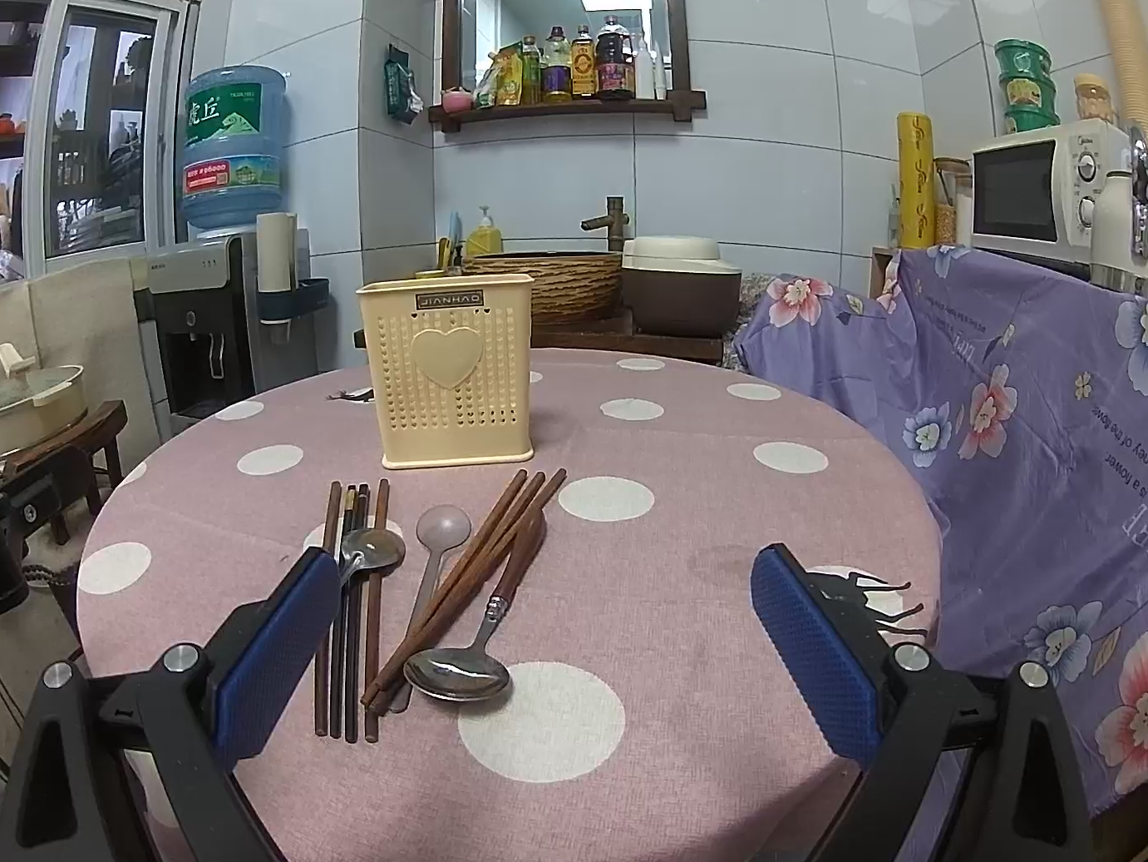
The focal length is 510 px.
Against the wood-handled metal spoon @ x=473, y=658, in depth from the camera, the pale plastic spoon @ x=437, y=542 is farther.
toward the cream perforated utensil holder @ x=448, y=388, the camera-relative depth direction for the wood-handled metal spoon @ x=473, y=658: farther
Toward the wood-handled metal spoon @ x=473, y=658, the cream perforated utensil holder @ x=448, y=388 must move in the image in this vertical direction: down.
